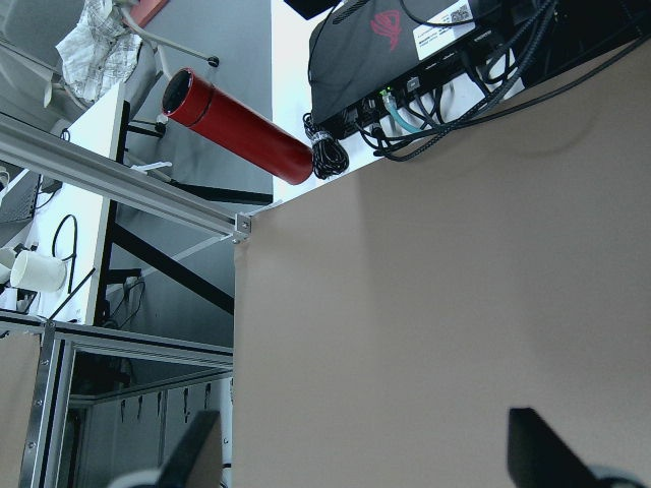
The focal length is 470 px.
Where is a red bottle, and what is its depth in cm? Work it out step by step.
Location: (239, 126)
Opposite edges: (167, 85), (307, 178)
Size in the image = √((307 - 167)² + (178 - 85)²) = 168 px
Real size ≈ 21.7 cm
Depth = focal length · real size / size in the image = 470 · 21.7 / 168 = 60.7 cm
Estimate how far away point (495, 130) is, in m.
0.450
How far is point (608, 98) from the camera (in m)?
0.393
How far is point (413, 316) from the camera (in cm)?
45.6
